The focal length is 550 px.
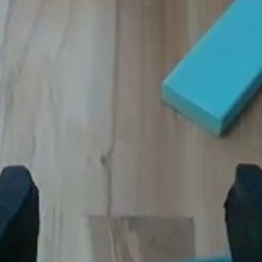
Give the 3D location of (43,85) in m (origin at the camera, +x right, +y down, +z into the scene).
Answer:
(-0.040, -0.020, 0.243)

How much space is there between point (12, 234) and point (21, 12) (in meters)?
0.201

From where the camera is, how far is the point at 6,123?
236 millimetres

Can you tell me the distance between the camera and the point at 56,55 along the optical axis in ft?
0.821

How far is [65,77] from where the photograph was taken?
0.245 metres

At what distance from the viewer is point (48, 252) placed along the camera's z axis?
210 mm

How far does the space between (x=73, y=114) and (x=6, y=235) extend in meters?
0.161

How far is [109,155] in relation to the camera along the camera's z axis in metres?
0.226

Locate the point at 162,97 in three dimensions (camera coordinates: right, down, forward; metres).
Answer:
(0.012, -0.014, 0.232)

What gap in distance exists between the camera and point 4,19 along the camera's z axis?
0.263 metres

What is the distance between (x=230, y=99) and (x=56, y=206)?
0.260 feet

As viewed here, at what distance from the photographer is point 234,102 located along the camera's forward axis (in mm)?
215

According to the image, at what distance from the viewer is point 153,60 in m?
0.245

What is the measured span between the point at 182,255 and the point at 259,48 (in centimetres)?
8.7

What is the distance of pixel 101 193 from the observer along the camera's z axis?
219 millimetres

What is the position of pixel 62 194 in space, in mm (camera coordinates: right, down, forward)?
(-28, 25, 219)
